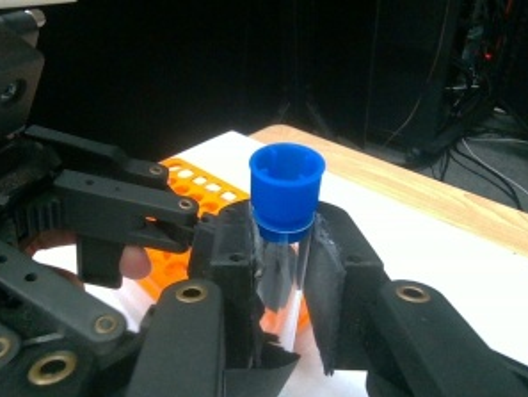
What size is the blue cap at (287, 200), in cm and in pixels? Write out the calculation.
Actual span ≈ 1.9 cm
Endpoints: (287, 143), (287, 241)
Span in the image = 241 - 143 = 98 px
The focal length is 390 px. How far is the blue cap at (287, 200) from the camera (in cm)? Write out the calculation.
Distance from the camera = focal length × actual span / span in the image = 390 × 1.9 / 98 = 7.6 cm
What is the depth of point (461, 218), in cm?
41.1
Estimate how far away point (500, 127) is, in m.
1.79
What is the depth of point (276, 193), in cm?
6.9
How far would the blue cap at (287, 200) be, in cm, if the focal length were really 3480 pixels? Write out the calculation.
Distance from the camera = focal length × actual span / span in the image = 3480 × 1.9 / 98 = 67.5 cm
